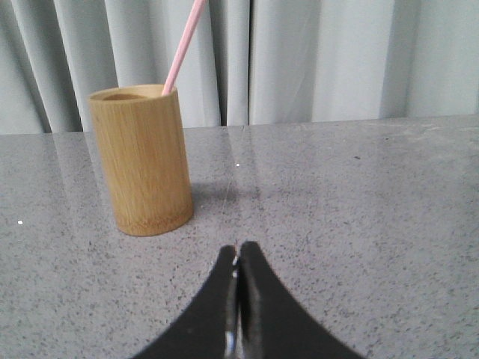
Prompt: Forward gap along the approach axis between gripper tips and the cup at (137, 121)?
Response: Close to 20.1 cm.

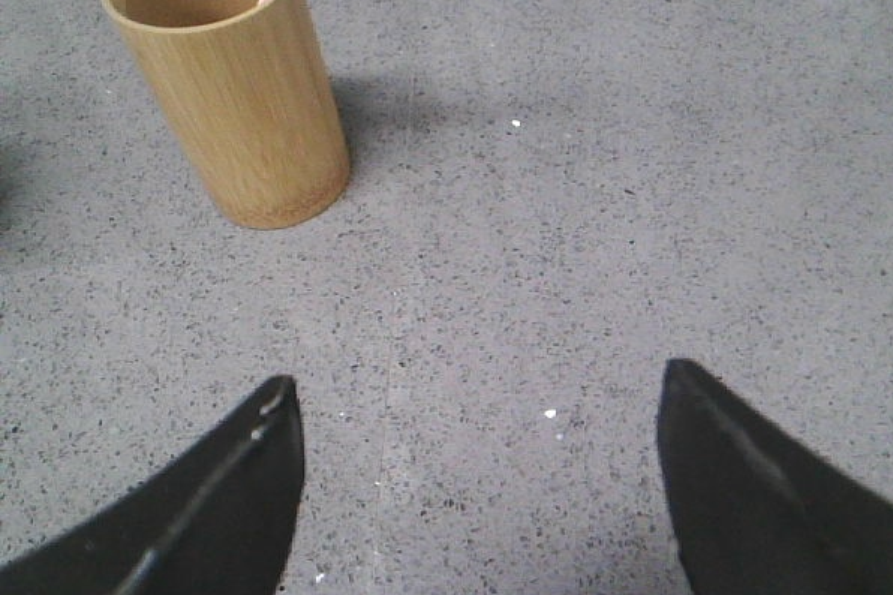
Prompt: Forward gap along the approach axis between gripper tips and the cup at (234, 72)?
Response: Close to 20.6 cm.

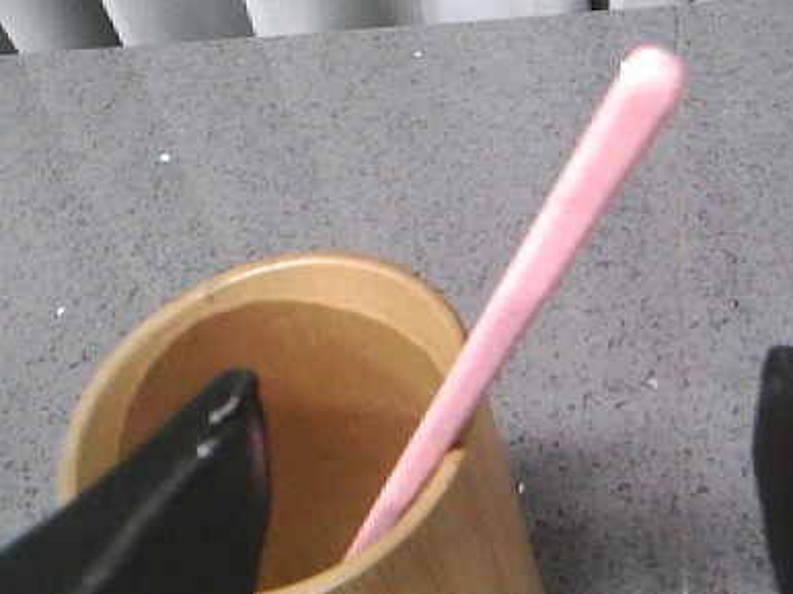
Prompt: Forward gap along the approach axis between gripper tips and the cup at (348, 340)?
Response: Close to 10.0 cm.

